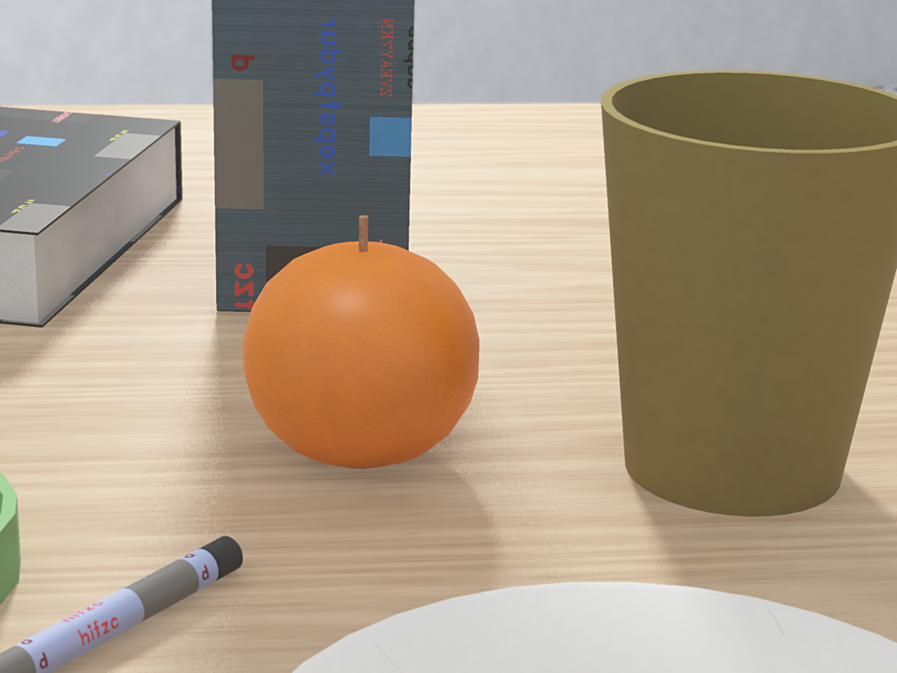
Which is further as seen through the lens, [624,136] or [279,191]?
[279,191]

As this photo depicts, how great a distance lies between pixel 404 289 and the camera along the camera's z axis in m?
0.52

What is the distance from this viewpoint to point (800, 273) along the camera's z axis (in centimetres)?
49.0

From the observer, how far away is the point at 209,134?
0.88 metres

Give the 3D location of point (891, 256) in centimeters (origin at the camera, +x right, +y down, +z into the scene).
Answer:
(11.9, -2.1, 50.6)

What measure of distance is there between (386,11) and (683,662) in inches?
10.95

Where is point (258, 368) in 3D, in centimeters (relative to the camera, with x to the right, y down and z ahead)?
(-5.3, 0.9, 52.6)

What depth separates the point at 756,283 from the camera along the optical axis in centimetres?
49.2

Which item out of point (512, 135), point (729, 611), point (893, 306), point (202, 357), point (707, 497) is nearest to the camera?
point (729, 611)

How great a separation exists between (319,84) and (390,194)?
1.77 inches

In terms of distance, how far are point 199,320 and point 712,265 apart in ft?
0.74

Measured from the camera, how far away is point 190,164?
0.83m

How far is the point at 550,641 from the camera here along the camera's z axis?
1.416 feet

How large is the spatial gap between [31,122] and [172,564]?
34.2 cm

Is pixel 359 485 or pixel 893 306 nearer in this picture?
pixel 359 485

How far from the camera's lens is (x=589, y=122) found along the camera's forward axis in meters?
0.93

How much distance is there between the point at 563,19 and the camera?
4000mm

